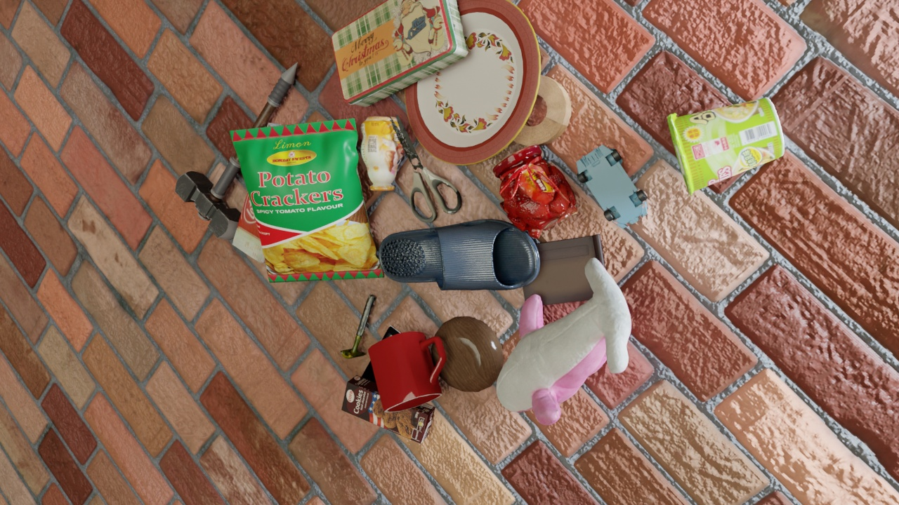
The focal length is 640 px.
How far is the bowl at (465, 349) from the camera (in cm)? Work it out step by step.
Edges: (469, 316), (469, 391)
Actual size ≈ 11.2 cm
Apparent size = 391 - 316 = 75 px
Distance from the camera = focal length × actual size / apparent size = 640 × 11.2 / 75 = 95.6 cm
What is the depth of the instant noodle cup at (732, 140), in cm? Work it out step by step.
Edges: (676, 156), (781, 126)
Actual size ≈ 12.6 cm
Apparent size = √((781 - 676)² + (156 - 126)²) = 109 px
Distance from the camera = focal length × actual size / apparent size = 640 × 12.6 / 109 = 74.0 cm
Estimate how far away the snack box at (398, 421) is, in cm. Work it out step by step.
Edges: (344, 391), (430, 427)
Actual size ≈ 14.6 cm
Apparent size = √((430 - 344)² + (427 - 391)²) = 93 px
Distance from the camera = focal length × actual size / apparent size = 640 × 14.6 / 93 = 100.5 cm
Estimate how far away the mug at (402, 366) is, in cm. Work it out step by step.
Edges: (406, 331), (405, 409)
Actual size ≈ 11.5 cm
Apparent size = √((406 - 405)² + (409 - 331)²) = 78 px
Distance from the camera = focal length × actual size / apparent size = 640 × 11.5 / 78 = 94.4 cm
